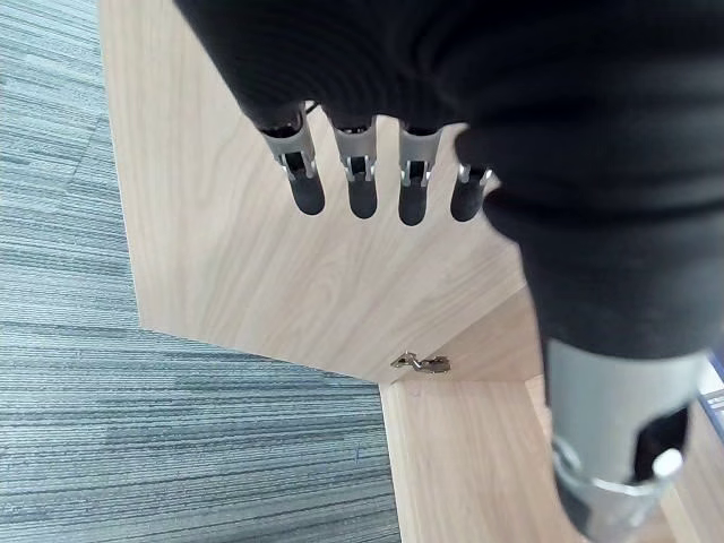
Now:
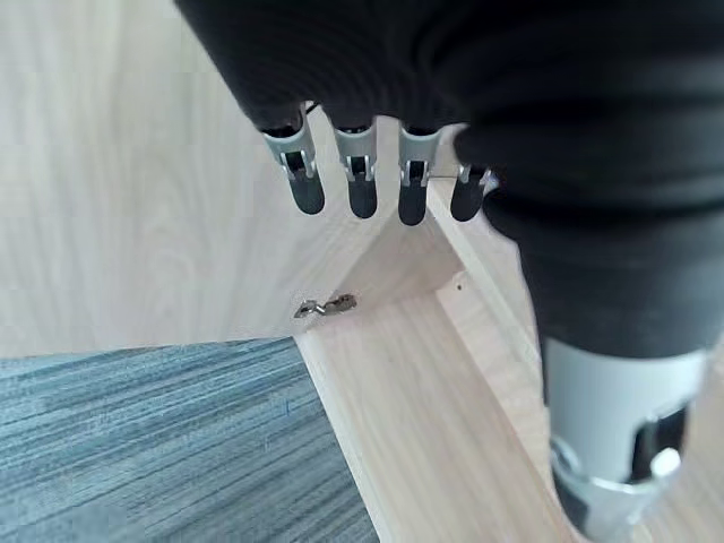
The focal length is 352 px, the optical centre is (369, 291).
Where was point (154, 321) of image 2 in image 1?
[281, 336]
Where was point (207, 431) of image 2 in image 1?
[286, 451]
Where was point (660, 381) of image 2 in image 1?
on the gripper
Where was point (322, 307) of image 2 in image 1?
[419, 362]
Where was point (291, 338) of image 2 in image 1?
[376, 386]
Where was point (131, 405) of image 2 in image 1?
[236, 404]
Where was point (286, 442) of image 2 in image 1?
[349, 489]
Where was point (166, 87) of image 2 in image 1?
hidden
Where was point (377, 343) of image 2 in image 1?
[458, 417]
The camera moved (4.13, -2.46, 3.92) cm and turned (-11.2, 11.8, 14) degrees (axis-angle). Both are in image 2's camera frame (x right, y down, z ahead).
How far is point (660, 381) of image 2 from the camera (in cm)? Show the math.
In image 1: it moves with the camera, so can't triangulate
Estimated depth: about 6.1 cm
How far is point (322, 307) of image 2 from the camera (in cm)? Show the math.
In image 1: (419, 362)
Lens distortion: small
Without the rotation = (419, 362) rotated by (11.2, -11.8, -14) degrees = (353, 287)
Parallax in x = 353 - 322 = 31 px
Pixels from centre = 353 - 369 = -16 px
Depth = (focal length * move right - pixels from centre * move ahead) / parallax = (352 * 4.13 - (-16) * 3.92) / 31 = (1453.76 - (-62.72)) / 31 = 1516.48 / 31 = 48.9 cm
